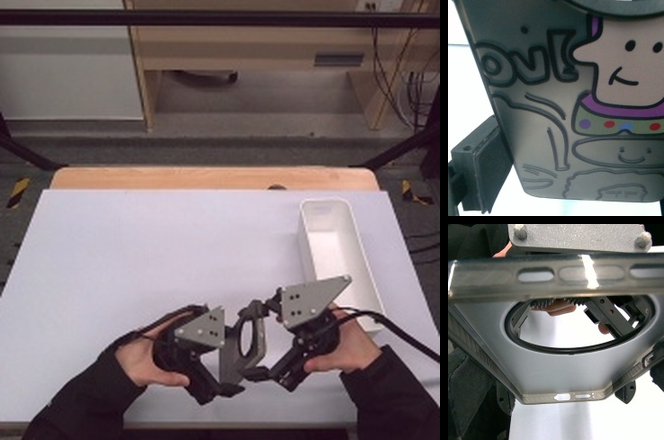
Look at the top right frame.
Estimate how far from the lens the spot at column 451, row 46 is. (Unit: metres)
0.26 m.

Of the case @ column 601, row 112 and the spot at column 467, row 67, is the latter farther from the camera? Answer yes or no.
Yes.

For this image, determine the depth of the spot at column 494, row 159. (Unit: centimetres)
7 cm.

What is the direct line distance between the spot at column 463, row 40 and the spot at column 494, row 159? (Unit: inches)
9 in.

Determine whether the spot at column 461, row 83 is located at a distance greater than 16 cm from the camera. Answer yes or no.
Yes.

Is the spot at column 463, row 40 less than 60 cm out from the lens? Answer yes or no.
Yes.

